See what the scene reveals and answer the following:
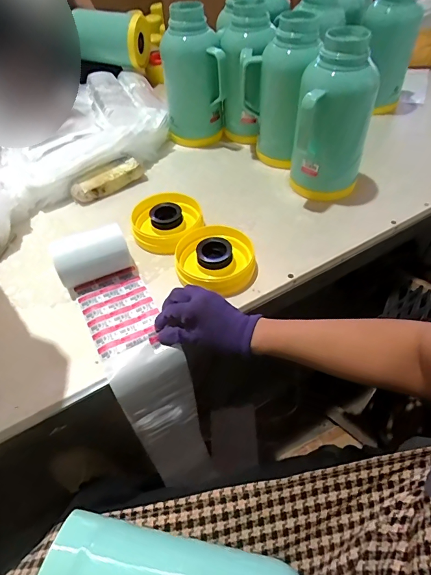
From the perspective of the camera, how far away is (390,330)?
450 millimetres

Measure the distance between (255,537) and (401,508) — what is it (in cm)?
13.7

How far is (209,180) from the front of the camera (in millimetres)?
777

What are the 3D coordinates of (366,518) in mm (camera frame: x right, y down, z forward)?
(146, 224, 361)

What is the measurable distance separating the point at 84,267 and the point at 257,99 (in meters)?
0.473

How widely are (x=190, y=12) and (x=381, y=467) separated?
2.634 ft

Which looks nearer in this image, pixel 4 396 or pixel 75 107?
pixel 4 396

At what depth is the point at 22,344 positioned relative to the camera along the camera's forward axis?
555 millimetres

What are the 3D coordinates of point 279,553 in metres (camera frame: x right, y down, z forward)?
(0.062, 0.258, 0.362)

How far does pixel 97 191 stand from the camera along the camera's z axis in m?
0.749

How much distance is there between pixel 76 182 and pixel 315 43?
1.701 feet

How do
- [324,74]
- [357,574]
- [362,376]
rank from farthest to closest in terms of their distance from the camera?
[324,74]
[362,376]
[357,574]

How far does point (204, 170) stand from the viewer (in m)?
0.802

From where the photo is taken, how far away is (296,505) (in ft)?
1.200

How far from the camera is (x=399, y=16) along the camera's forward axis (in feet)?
2.690

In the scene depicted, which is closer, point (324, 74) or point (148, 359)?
point (148, 359)

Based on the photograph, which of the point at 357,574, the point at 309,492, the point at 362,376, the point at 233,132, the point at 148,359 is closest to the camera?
the point at 357,574

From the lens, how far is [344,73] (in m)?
0.584

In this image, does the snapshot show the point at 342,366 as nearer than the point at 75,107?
Yes

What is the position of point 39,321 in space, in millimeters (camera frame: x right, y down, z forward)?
(-271, 53, 577)

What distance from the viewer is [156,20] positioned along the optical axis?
1347 mm

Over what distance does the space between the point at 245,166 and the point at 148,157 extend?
0.211 meters

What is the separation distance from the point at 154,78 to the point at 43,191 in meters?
0.558
